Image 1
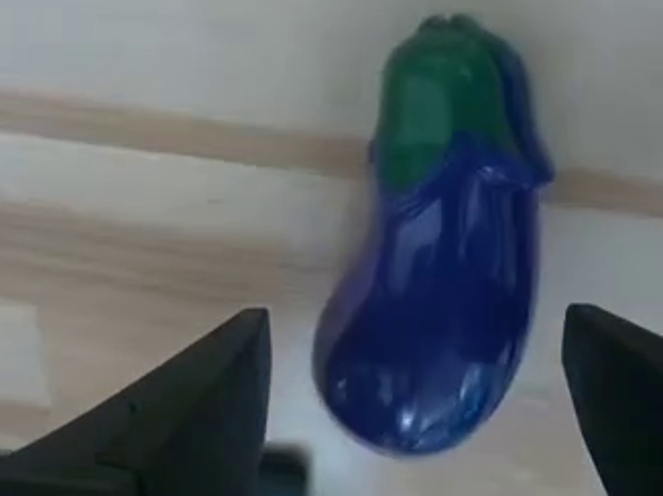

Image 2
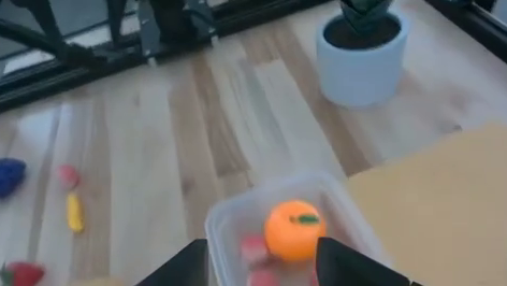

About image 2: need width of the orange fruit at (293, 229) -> 5.1 cm
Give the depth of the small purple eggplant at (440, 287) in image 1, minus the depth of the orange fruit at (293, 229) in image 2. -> -18.5 cm
